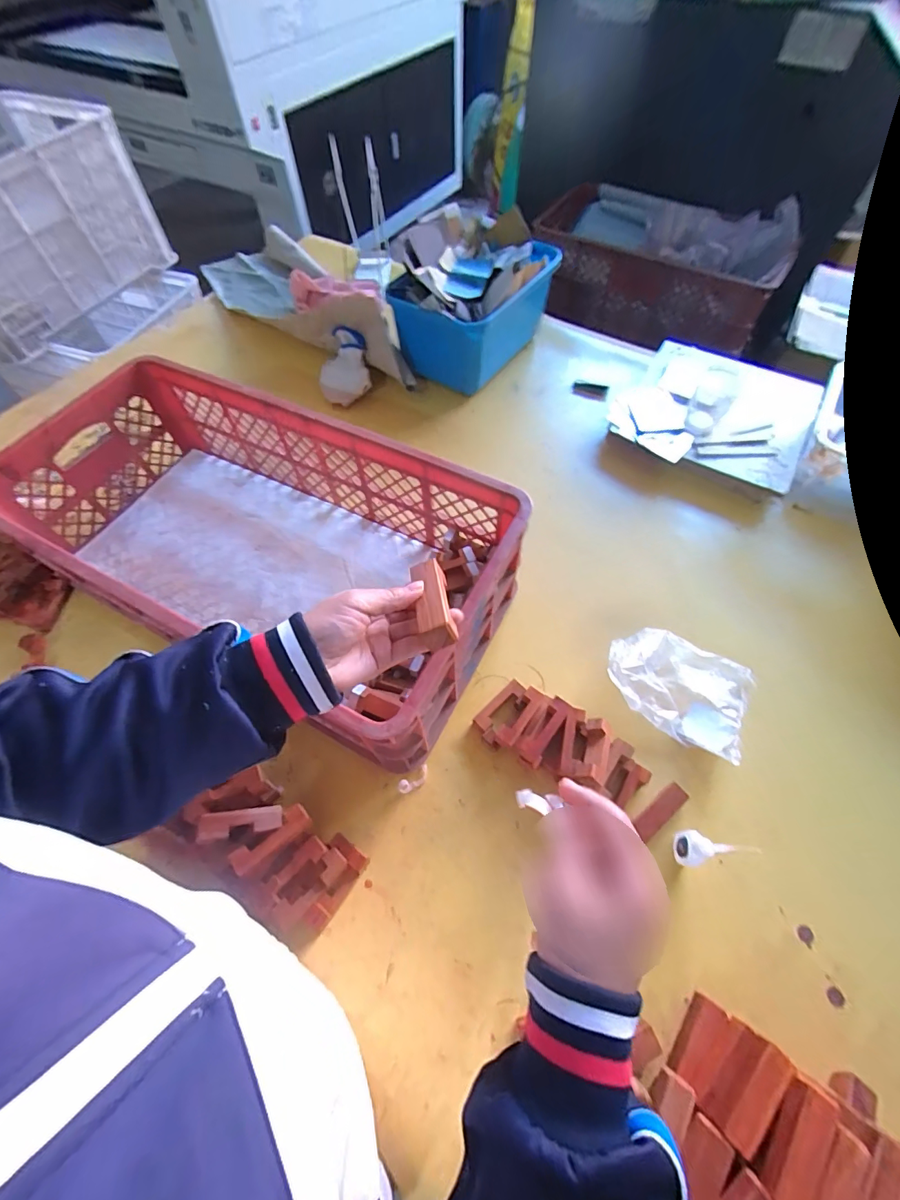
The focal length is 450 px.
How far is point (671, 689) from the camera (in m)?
0.561
